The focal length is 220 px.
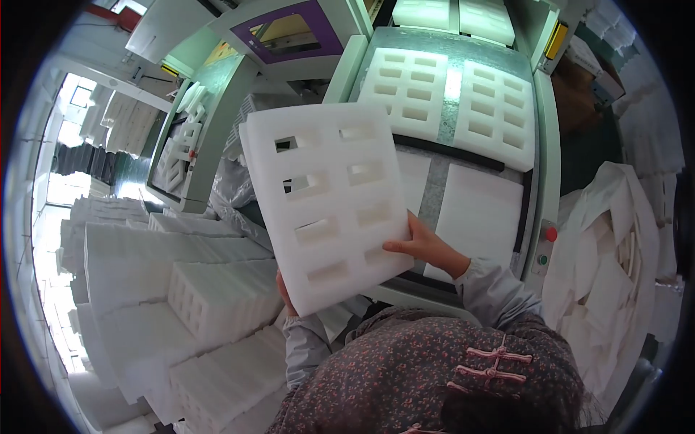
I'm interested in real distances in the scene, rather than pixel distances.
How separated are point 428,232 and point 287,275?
24.6cm

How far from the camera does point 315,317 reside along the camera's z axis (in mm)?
438

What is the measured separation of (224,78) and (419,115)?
3.730 feet

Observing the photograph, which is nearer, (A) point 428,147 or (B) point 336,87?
(A) point 428,147

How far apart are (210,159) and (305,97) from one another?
2.673 feet

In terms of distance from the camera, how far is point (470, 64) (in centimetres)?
47.5

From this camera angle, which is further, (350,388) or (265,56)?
(265,56)

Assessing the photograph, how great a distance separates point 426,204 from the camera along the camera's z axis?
0.573 m

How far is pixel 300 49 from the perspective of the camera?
2.626ft

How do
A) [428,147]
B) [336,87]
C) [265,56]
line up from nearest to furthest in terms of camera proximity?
[428,147] → [336,87] → [265,56]

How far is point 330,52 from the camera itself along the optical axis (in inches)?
30.88

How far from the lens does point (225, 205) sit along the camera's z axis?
172.9 centimetres

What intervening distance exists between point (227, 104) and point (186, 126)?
0.975 feet

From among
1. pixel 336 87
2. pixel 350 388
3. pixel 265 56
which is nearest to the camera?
pixel 350 388

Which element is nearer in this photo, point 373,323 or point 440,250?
point 440,250

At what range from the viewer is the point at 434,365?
20.0cm

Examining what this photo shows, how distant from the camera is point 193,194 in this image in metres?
0.898

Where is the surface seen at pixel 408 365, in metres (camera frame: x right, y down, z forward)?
(0.064, 0.160, 0.210)

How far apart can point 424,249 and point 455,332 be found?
0.160 metres

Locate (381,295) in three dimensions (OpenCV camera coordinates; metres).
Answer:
(0.074, 0.180, 0.539)

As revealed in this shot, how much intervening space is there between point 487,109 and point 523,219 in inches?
12.43

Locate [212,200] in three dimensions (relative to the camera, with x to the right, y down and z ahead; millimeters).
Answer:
(-1341, -229, 1832)

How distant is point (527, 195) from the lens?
47.4cm
